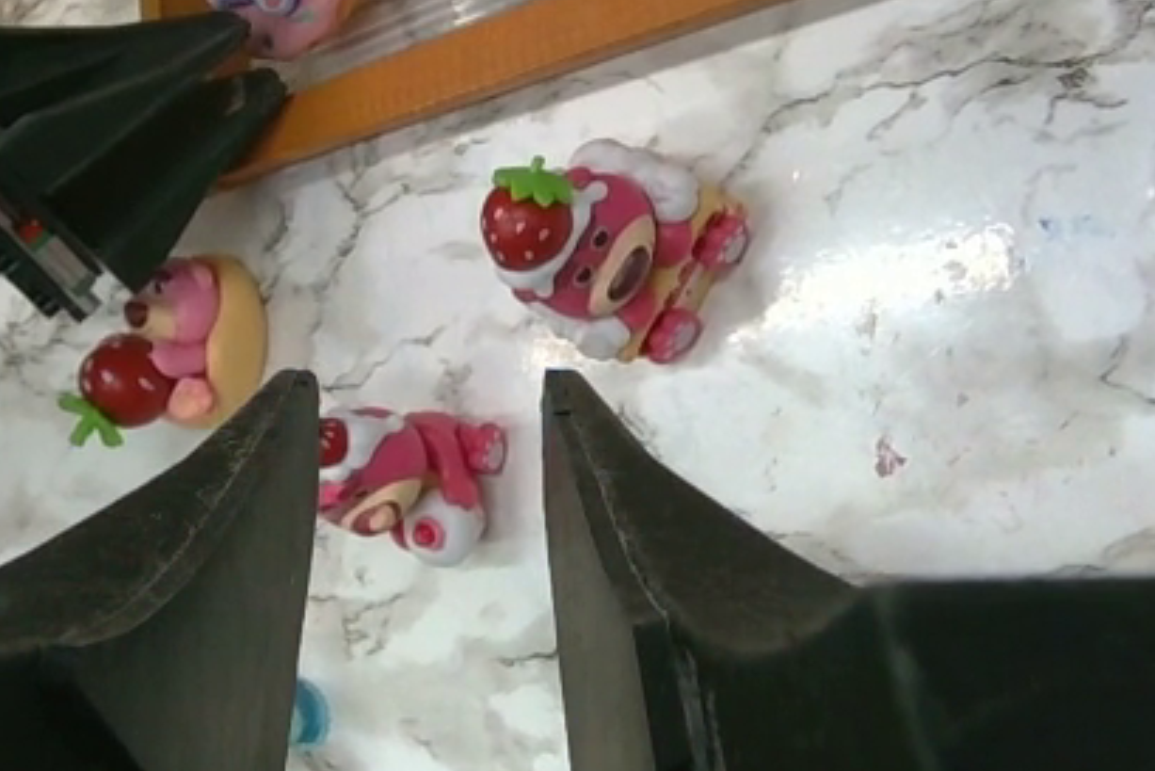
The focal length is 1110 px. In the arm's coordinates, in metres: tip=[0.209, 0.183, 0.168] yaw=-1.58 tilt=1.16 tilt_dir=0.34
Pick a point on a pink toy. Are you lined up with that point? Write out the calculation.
Pink toy: at (614, 247)
Where the gripper would land if lowered straight down: (842, 415)
Offset right in the picture ≈ -0.034 m
Offset up in the picture ≈ 0.040 m
Picture right, in the arm's axes = (cos(yaw), sin(yaw)) = (cos(-1.58), sin(-1.58)) = (-0.009, -1.000)
Picture up, in the arm's axes = (-sin(yaw), cos(yaw)) = (1.000, -0.009)
Move = offset right * picture right + offset up * picture up = -0.034 * (-0.009, -1.000) + 0.040 * (1.000, -0.009) = (0.040, 0.034) m
Goal = tip + move = (0.209, 0.183) + (0.040, 0.034) = (0.249, 0.217) m
Distance to move = sqrt(0.040^2 + 0.034^2) = 0.052 m
Lined up (within 0.02 m)? 0.052 >= 0.02, so no
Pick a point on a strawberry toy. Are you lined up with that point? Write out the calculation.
Strawberry toy: at (122, 391)
Where the gripper would land if lowered straight down: (842, 415)
Offset right in the picture ≈ -0.217 m
Offset up in the picture ≈ 0.012 m
Picture right, in the arm's axes = (cos(yaw), sin(yaw)) = (cos(-1.58), sin(-1.58)) = (-0.009, -1.000)
Picture up, in the arm's axes = (-sin(yaw), cos(yaw)) = (1.000, -0.009)
Move = offset right * picture right + offset up * picture up = -0.217 * (-0.009, -1.000) + 0.012 * (1.000, -0.009) = (0.014, 0.217) m
Goal = tip + move = (0.209, 0.183) + (0.014, 0.217) = (0.223, 0.400) m
Distance to move = sqrt(0.014^2 + 0.217^2) = 0.217 m
Lined up (within 0.02 m)? 0.217 >= 0.02, so no
